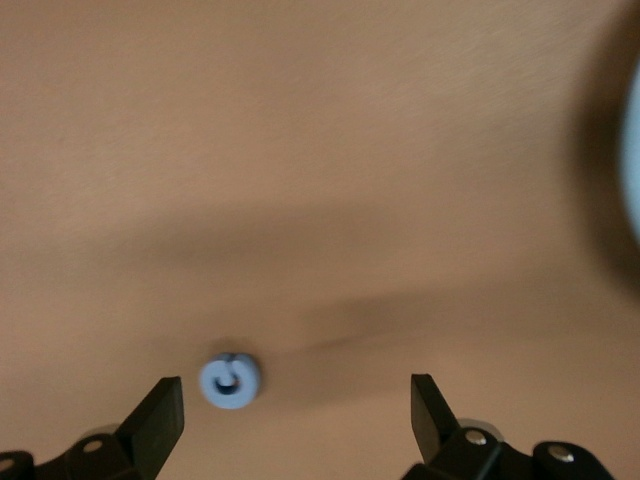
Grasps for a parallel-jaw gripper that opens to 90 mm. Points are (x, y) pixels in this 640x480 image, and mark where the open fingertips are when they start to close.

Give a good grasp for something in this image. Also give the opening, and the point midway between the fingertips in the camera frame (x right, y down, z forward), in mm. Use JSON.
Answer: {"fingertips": [[189, 355], [273, 400]], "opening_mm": 55, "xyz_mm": [-52, 79, 223]}

